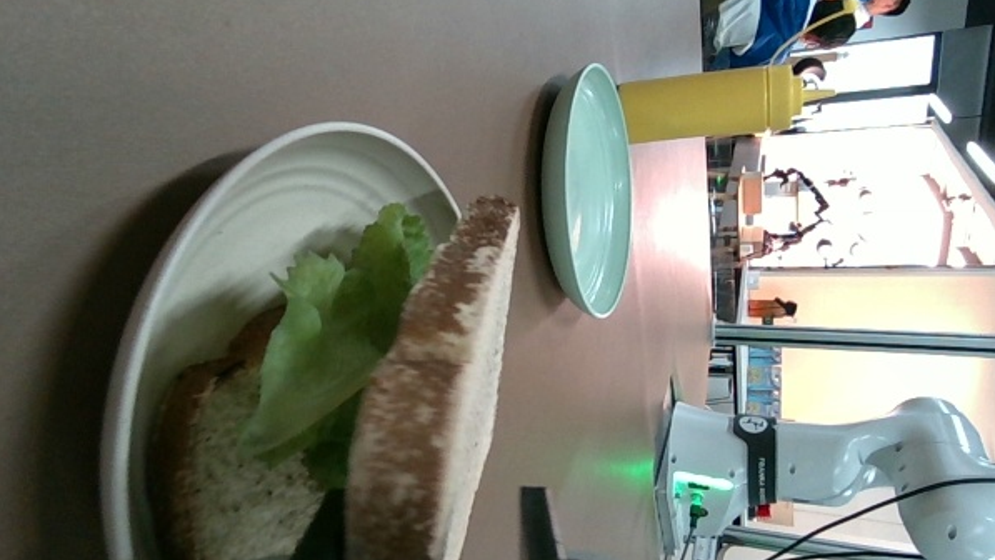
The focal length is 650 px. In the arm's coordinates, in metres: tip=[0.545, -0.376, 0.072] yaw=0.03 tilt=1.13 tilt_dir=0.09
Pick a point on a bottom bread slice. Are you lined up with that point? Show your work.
Bottom bread slice: at (219, 455)
Going straight down, the gripper lands at: (255, 487)
Gap right in the picture ≈ -0.013 m
Gap up in the picture ≈ 0.013 m
Picture right, in the arm's axes = (cos(yaw), sin(yaw)) = (cos(0.03), sin(0.03)) = (1.000, 0.030)
Picture up, in the arm's axes = (-sin(yaw), cos(yaw)) = (-0.030, 1.000)
Move = gap right · picture right + gap up · picture up = -0.013 · (1.000, 0.030) + 0.013 · (-0.030, 1.000) = (-0.013, 0.013) m
Target = tip + move = (0.545, -0.376) + (-0.013, 0.013) = (0.532, -0.363) m
Distance to move = √((-0.013)² + 0.013²) = 0.018 m
Lined up (within 0.02 m)? 0.018 < 0.02, so yes
